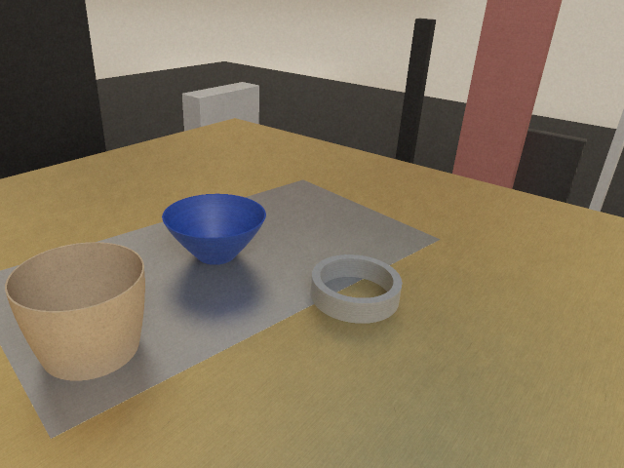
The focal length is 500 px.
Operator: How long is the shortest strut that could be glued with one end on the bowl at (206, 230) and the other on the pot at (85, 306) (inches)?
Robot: 3
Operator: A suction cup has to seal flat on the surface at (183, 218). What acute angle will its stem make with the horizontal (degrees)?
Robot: 33
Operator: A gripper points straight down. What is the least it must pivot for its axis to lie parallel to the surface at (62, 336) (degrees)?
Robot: 6
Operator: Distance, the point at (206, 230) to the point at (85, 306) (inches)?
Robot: 7
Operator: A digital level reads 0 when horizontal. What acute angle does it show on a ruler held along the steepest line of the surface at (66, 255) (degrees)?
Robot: 87
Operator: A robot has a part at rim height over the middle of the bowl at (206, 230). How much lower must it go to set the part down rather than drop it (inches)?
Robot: 2
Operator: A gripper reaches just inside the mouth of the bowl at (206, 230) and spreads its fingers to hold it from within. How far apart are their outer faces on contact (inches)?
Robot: 4
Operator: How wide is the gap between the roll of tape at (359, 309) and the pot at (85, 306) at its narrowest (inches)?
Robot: 7
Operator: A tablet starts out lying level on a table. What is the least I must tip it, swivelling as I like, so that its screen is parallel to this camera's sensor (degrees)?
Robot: 62
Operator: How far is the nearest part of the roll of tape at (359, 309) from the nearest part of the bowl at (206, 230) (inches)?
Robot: 3
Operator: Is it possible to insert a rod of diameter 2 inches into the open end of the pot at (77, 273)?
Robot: yep
